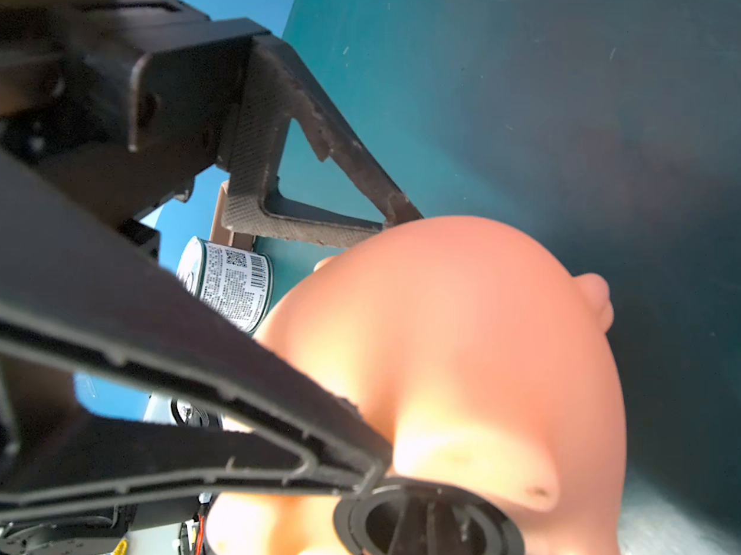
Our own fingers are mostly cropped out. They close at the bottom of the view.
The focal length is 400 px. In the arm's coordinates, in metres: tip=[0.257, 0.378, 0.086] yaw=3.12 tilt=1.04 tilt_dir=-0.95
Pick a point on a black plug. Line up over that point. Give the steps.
Black plug: at (492, 541)
Spot straight below the gripper: (416, 528)
Gap right in the picture ≈ 0.016 m
Gap up in the picture ≈ -0.001 m
Picture right, in the arm's axes = (cos(yaw), sin(yaw)) = (cos(3.12), sin(3.12)) = (-1.000, 0.022)
Picture up, in the arm's axes = (-sin(yaw), cos(yaw)) = (-0.022, -1.000)
Move = gap right × picture right + gap up × picture up = 0.016 × (-1.000, 0.022) + (-0.001) × (-0.022, -1.000) = (-0.016, 0.001) m
New position = tip + move = (0.257, 0.378) + (-0.016, 0.001) = (0.241, 0.379) m
Length of the move = √((-0.016)² + 0.001²) = 0.016 m
Lined up before moving (within 0.02 m)? 0.016 < 0.02, so yes
